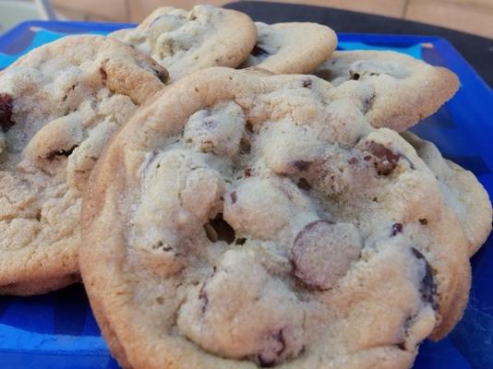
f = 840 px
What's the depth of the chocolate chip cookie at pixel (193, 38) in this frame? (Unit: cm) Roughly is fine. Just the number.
37

